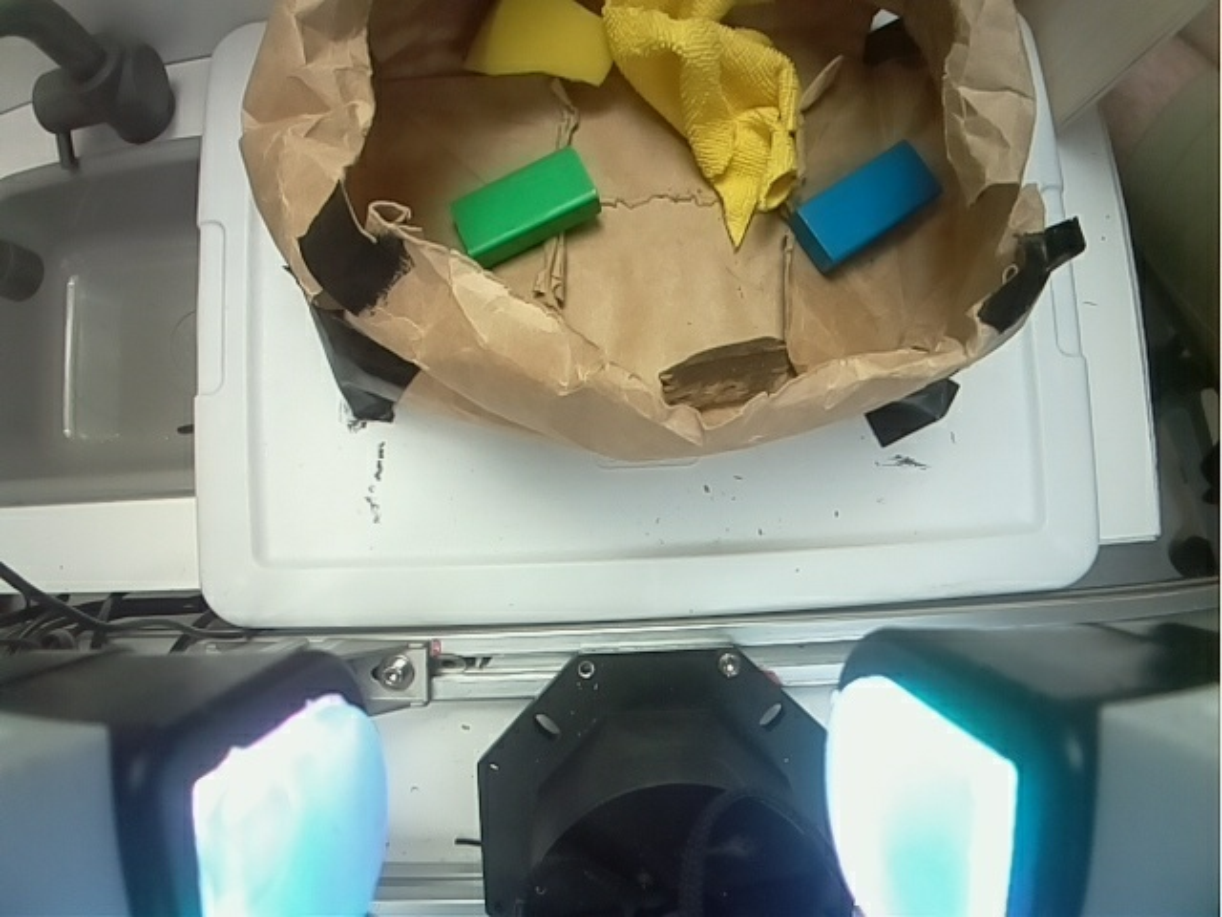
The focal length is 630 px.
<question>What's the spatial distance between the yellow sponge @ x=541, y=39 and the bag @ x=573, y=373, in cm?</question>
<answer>18.3 centimetres</answer>
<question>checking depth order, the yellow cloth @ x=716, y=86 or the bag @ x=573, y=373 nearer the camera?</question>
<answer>the bag</answer>
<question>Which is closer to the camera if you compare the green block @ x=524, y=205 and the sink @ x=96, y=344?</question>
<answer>the green block</answer>
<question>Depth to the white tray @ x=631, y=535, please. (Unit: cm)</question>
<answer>27.9 centimetres</answer>
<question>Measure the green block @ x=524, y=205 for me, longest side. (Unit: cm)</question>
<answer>6.1 centimetres</answer>
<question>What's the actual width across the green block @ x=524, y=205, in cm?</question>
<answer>3.3 centimetres</answer>
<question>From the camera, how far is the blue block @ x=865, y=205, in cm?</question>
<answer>26.6 centimetres</answer>
